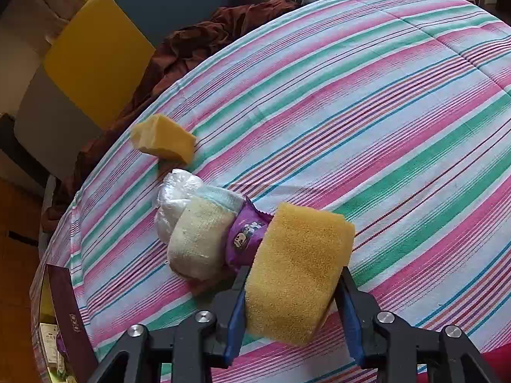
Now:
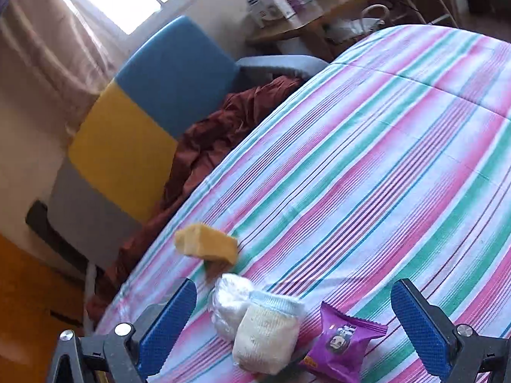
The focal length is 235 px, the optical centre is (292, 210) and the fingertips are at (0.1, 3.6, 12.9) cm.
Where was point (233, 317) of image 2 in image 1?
[176, 215]
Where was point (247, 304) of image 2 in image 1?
[190, 199]
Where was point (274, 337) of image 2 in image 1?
[205, 230]
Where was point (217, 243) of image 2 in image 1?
[174, 137]
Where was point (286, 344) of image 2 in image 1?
[218, 241]
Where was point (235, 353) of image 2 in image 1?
[169, 251]
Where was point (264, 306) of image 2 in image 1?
[204, 197]
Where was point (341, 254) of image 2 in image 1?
[302, 163]
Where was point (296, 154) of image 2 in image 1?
[275, 64]
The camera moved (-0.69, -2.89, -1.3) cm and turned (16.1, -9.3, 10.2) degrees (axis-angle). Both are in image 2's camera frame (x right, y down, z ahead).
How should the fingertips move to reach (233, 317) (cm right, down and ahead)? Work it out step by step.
Match in image 1: (176, 215)
Lens distortion: too large to triangulate
Depth by eye ≈ 19.9 cm
Right of the camera ≈ -5.5 cm
Down from the camera ≈ 10.0 cm
From the fingertips = (right, down, depth) - fingertips = (-5.5, 10.0, 19.9) - (0.1, 3.6, 12.9) = (-5.6, 6.4, 7.0) cm
If I closed now, would that point be between the fingertips? no
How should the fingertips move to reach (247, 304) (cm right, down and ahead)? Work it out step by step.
Match in image 1: (190, 199)
Lens distortion: too large to triangulate
Depth by eye ≈ 18.9 cm
Right of the camera ≈ -3.9 cm
Down from the camera ≈ 8.2 cm
From the fingertips = (right, down, depth) - fingertips = (-3.9, 8.2, 18.9) - (0.1, 3.6, 12.9) = (-4.0, 4.6, 6.0) cm
If I closed now, would that point be between the fingertips? no
